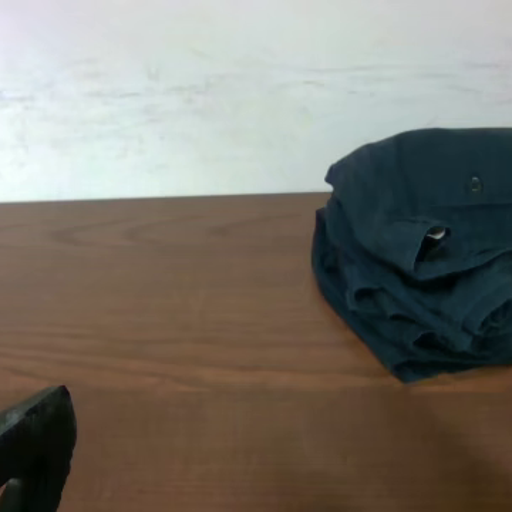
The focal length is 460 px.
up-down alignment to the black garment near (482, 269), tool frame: Down: 7.4 cm.
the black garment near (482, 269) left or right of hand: Right.
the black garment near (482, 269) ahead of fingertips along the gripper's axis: 22.1 cm.
